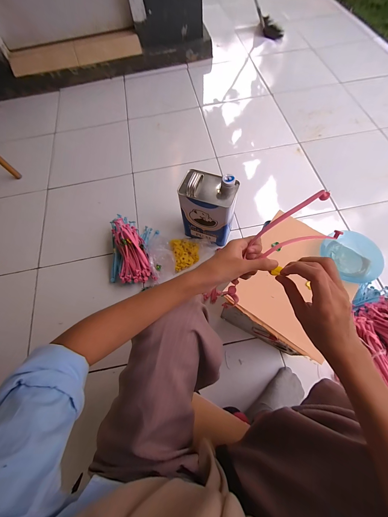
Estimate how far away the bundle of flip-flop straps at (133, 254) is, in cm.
74.7
